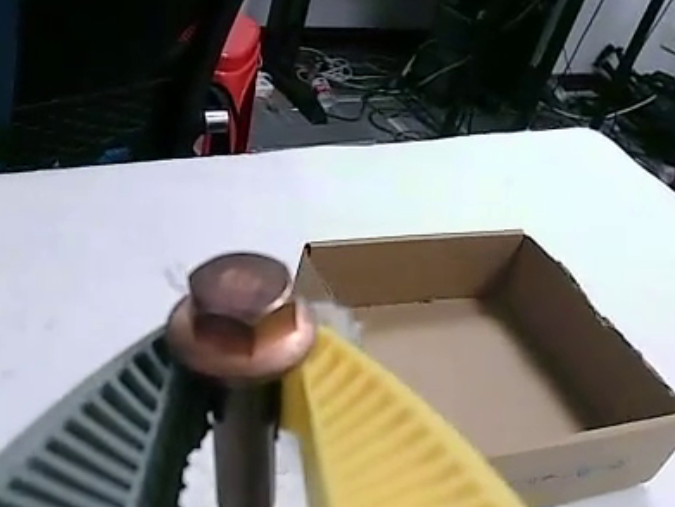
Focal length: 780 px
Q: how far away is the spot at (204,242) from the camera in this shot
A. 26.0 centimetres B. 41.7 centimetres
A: B. 41.7 centimetres
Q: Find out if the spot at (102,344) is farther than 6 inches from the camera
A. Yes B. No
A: A. Yes
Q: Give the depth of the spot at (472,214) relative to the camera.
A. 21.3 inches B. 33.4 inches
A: A. 21.3 inches
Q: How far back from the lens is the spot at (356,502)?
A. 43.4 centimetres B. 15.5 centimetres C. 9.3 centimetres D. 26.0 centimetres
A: C. 9.3 centimetres
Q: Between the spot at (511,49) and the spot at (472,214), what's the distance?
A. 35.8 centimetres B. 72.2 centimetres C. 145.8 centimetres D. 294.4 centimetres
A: C. 145.8 centimetres
